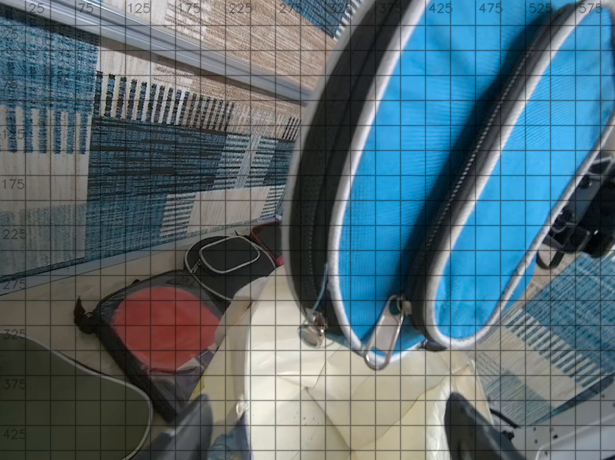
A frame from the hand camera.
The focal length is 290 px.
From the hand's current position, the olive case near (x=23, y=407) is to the left.
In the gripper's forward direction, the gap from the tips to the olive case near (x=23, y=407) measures 6.0 inches.
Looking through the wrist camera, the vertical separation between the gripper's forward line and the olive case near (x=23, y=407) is 8.7 inches down.
